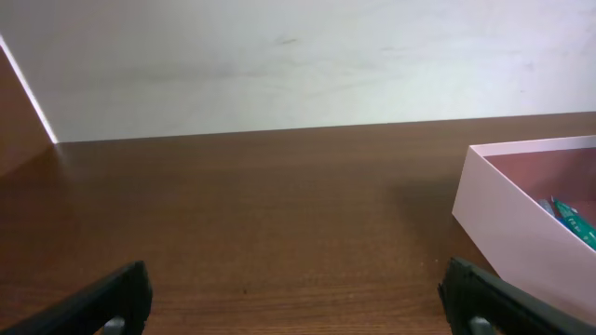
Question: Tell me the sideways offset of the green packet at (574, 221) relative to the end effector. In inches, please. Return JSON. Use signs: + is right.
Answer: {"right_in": 11.6}

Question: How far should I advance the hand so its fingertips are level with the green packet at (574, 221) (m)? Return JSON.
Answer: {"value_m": 0.191}

